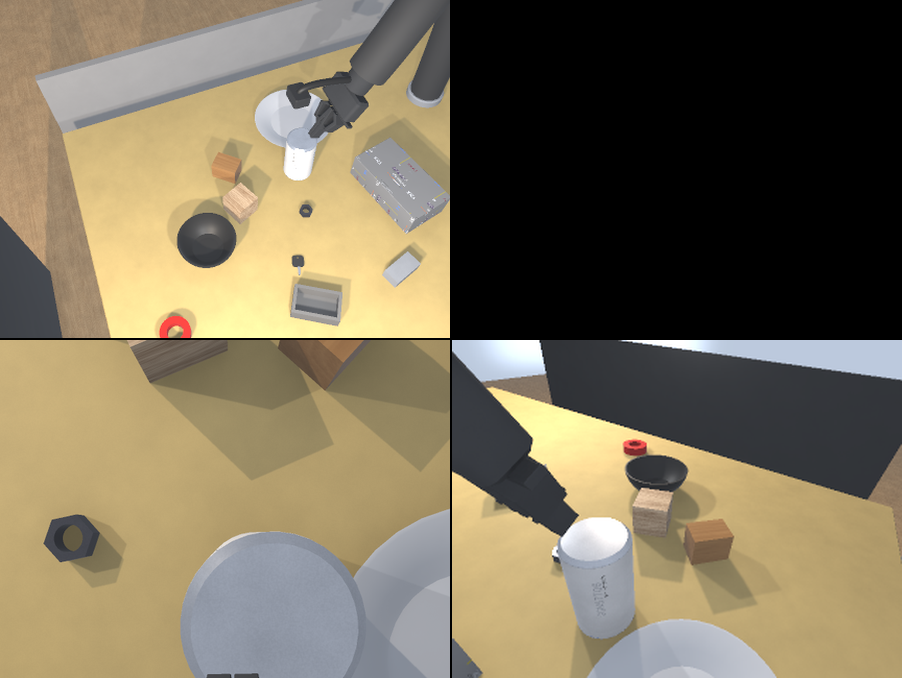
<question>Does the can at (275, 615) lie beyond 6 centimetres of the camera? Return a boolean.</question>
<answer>true</answer>
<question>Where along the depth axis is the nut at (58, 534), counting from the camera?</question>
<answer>26.7 centimetres</answer>
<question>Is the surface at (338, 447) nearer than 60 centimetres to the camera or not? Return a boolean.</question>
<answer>true</answer>
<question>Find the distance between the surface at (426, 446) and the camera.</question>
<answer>27.3 centimetres</answer>
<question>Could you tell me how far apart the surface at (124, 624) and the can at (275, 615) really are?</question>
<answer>14.9 centimetres</answer>
